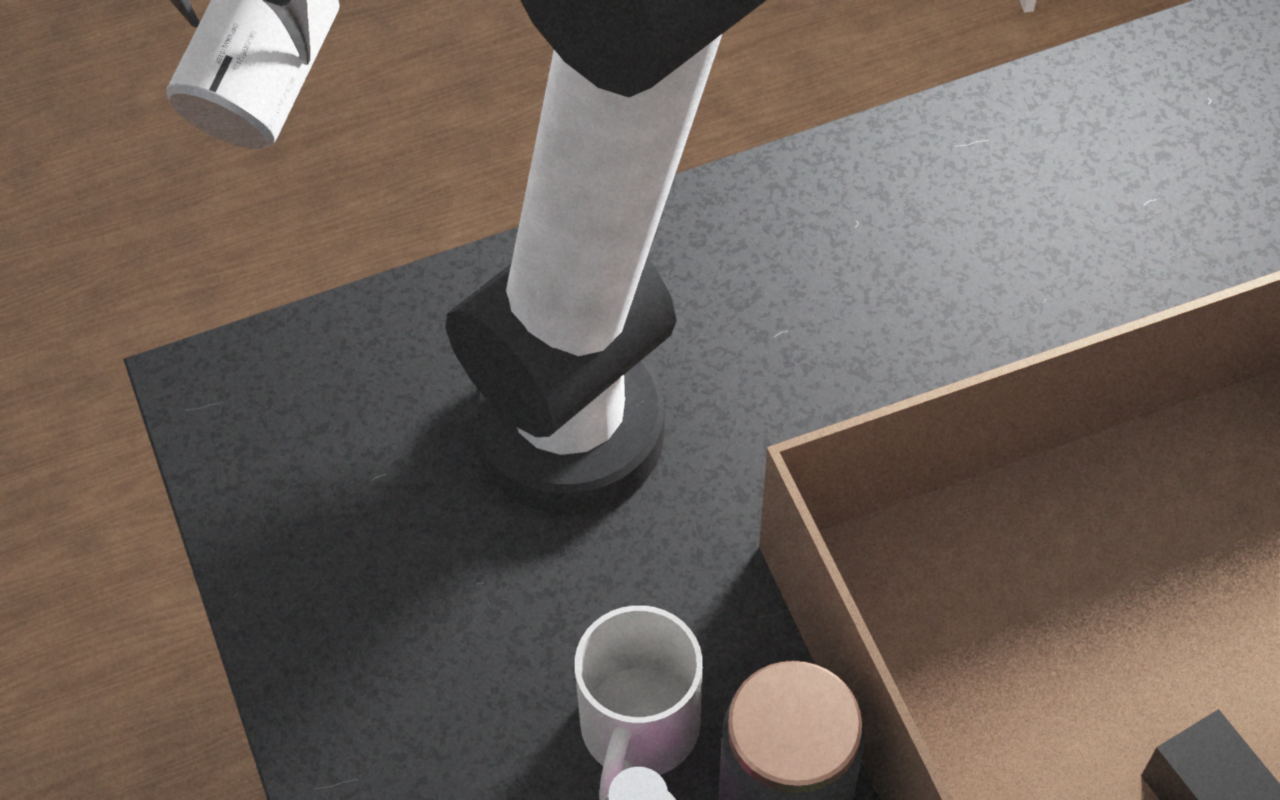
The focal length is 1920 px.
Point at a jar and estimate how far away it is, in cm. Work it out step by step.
Pixel: (791, 737)
Endpoints: (722, 730), (863, 730)
Span in pixels = 863 - 722 = 141 px
Actual span ~ 7.4 cm
Distance = focal length * actual span / span in pixels = 1920 * 7.4 / 141 = 100.8 cm
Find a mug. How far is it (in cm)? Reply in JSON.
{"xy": [638, 682], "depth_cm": 114.7}
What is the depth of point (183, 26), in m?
2.73
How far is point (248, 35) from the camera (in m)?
1.20
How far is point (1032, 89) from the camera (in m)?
1.40
